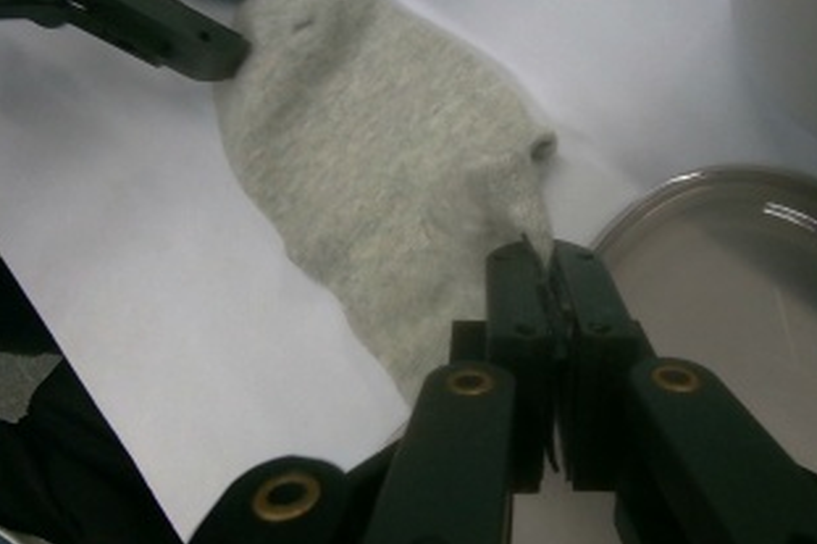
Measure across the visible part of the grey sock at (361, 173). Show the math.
Real size ≈ 7.5 cm
Edge pixels: (285, 237), (489, 68)
Apparent size = √((489 − 285)² + (237 − 68)²) = 265 px
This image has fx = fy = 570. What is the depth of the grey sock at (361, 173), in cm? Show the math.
Depth = focal length × real size ÷ apparent size = 570 × 7.5 ÷ 265 = 16.1 cm
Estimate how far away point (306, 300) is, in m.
0.161
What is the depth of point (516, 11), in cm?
15.7
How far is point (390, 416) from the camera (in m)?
0.145
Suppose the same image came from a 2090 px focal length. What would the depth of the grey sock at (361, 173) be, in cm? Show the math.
Depth = focal length × real size ÷ apparent size = 2090 × 7.5 ÷ 265 = 59.2 cm
